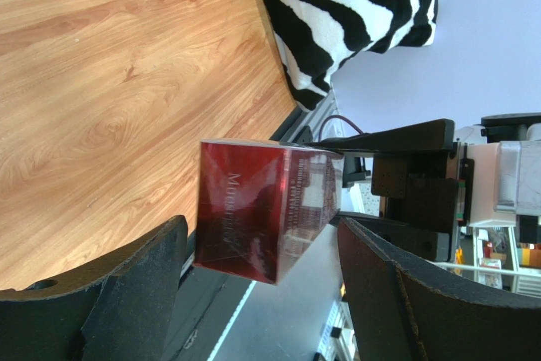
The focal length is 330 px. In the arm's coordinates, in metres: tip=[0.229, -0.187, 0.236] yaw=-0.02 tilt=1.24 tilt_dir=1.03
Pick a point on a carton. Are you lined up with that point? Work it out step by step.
Carton: pixel (262, 210)
Where the gripper would land if it went straight down: (40, 216)
Gap right in the picture ≈ -0.023 m (measured in the arm's xy plane; from this camera angle, the point appears right of the landing spot)
Gap up in the picture ≈ 0.007 m
Picture right, in the arm's axes = (cos(yaw), sin(yaw)) = (cos(-0.02), sin(-0.02)) = (1.000, -0.020)
Picture up, in the arm's axes = (-sin(yaw), cos(yaw)) = (0.020, 1.000)
Move = gap right · picture right + gap up · picture up = -0.023 · (1.000, -0.020) + 0.007 · (0.020, 1.000) = (-0.023, 0.007) m
New position = tip + move = (0.229, -0.187) + (-0.023, 0.007) = (0.206, -0.180) m
Distance to move = √((-0.023)² + 0.007²) = 0.024 m
Lined up (within 0.02 m)? 0.024 ≥ 0.02, so no
